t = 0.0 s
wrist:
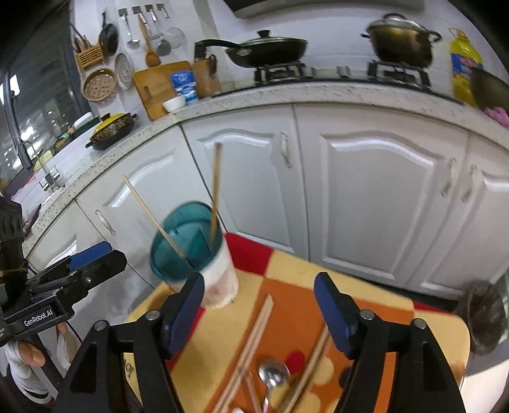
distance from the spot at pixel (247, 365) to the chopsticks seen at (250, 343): 0.034 m
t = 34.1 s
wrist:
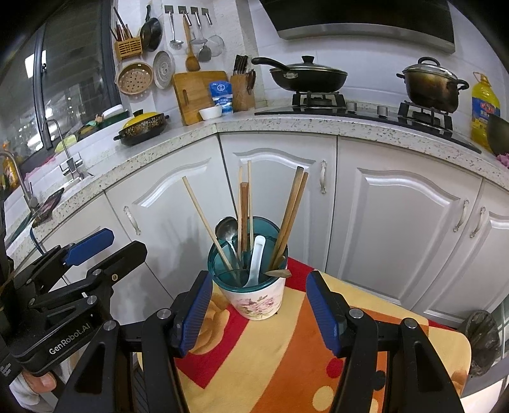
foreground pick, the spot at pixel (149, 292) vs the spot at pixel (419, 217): the spot at pixel (419, 217)
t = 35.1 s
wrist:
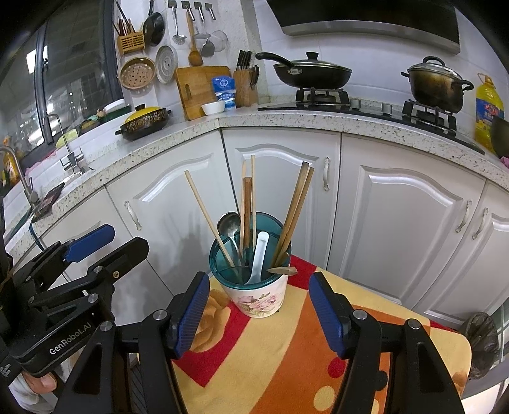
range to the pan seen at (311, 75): 0.514 m
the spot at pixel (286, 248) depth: 0.267 m
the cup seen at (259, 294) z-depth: 0.248 m
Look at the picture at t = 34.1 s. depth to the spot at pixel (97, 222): 0.420 m
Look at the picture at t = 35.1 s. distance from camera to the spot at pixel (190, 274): 0.787 m
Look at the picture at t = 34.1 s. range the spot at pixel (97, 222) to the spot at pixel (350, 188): 0.733 m
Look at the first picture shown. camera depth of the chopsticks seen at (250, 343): 0.248 m
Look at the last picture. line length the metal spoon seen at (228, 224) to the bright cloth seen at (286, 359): 0.232 m
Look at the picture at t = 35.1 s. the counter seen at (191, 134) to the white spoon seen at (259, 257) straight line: 0.503 m
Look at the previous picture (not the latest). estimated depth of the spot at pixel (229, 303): 0.356 m
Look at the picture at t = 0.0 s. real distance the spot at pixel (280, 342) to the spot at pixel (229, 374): 0.087 m
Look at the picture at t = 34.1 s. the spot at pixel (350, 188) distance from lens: 0.512 m
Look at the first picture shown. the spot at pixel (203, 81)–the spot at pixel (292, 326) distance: 1.053 m
